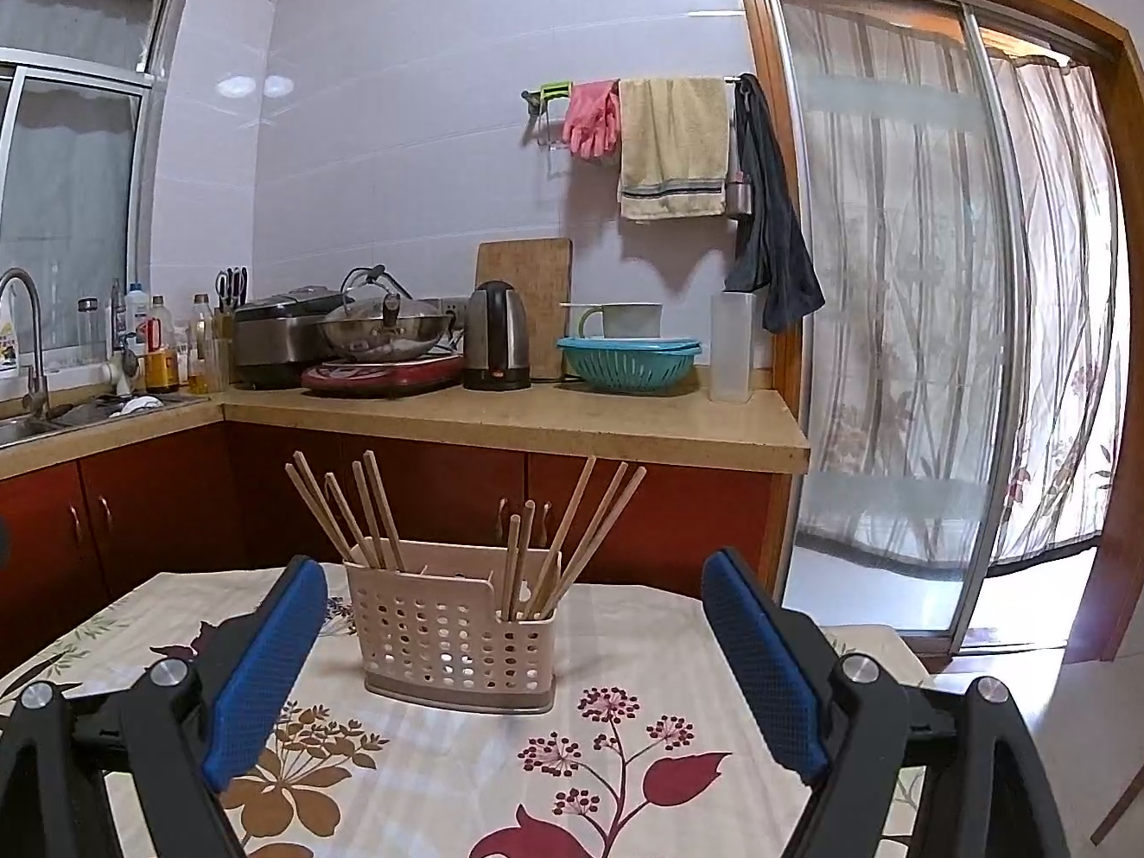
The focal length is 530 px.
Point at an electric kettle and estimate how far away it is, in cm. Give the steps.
Position in the image: (495, 327)
Edge pixels: (465, 335), (528, 335)
Apparent span = 528 - 465 = 63 px
Real span ≈ 13.3 cm
Depth = focal length * real span / apparent span = 530 * 13.3 / 63 = 111.9 cm
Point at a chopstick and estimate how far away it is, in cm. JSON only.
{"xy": [538, 587], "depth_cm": 44.6}
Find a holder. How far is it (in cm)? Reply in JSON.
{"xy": [437, 643], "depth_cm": 42.2}
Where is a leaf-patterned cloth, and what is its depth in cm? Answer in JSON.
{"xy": [360, 814], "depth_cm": 30.2}
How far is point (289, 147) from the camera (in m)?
1.552
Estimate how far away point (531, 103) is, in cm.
117.2
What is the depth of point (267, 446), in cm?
100.9
